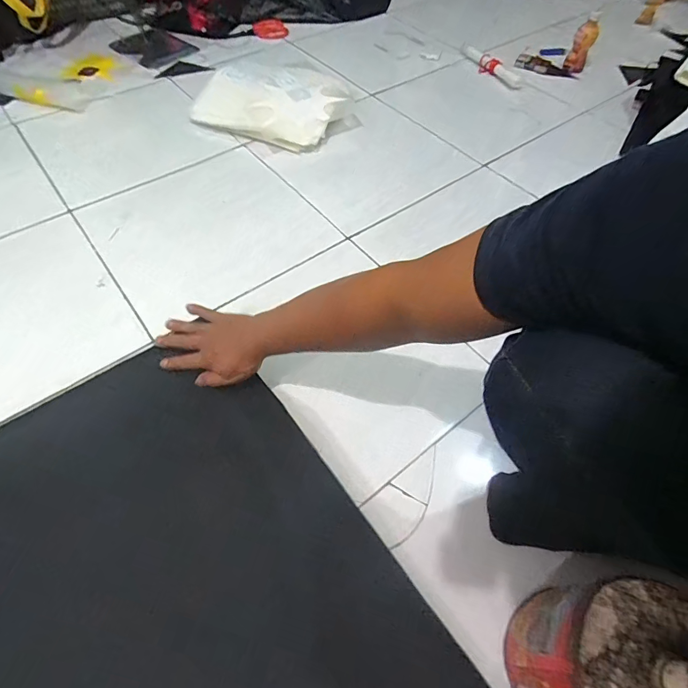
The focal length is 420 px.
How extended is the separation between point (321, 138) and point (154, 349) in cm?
62.4

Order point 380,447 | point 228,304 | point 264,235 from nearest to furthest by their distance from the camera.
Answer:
1. point 380,447
2. point 228,304
3. point 264,235

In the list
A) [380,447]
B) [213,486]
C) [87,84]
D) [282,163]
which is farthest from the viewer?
[87,84]

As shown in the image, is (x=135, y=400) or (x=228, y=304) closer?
(x=135, y=400)

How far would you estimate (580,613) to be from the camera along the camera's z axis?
36.3 cm

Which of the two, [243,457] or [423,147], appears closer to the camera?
[243,457]

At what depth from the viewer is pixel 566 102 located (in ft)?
3.61

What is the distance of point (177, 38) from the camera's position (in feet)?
4.20

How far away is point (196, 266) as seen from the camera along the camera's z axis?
0.77 metres

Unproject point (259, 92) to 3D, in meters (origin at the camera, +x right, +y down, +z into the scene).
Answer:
(-0.199, -0.595, 0.989)

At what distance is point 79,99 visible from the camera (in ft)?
3.50

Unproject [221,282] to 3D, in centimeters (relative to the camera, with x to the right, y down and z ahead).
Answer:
(-22.3, -11.2, 76.9)

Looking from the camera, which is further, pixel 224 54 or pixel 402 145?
pixel 224 54

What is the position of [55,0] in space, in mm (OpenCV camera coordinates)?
(-794, -947, 1154)

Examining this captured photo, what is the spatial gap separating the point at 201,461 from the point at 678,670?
1.587ft

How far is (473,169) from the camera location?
0.96 m

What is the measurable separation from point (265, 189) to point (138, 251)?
0.940 feet

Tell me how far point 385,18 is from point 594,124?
0.75 metres

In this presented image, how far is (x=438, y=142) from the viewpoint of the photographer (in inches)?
39.44

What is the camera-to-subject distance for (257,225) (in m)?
0.84

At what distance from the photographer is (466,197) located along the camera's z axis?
0.89 metres

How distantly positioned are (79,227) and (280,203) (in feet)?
1.28

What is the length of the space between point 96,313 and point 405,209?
0.61 metres
